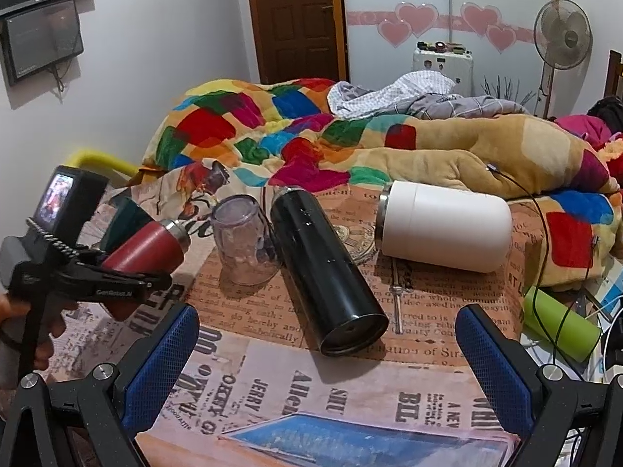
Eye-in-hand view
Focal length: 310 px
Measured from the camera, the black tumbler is 9 in away.
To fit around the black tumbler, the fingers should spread 2 in.
